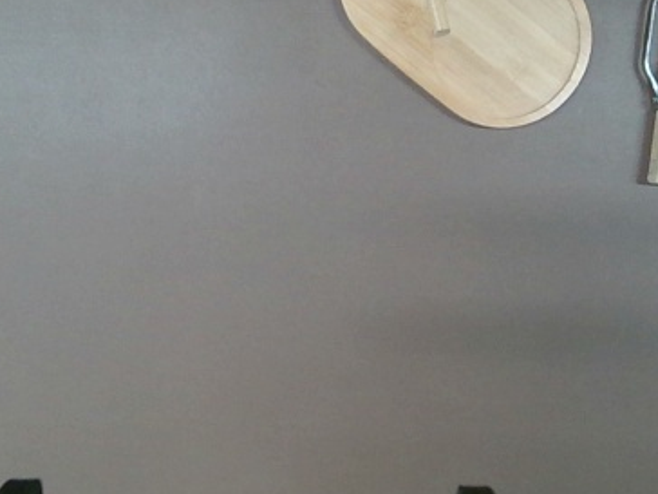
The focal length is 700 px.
In camera coordinates, the spot at (315, 397) has a depth of 62 centimetres.
Relative to the camera, the spot at (595, 29) sits at a depth of 58 centimetres.
From the viewpoint of this photo, the spot at (58, 295) is 61 centimetres away.
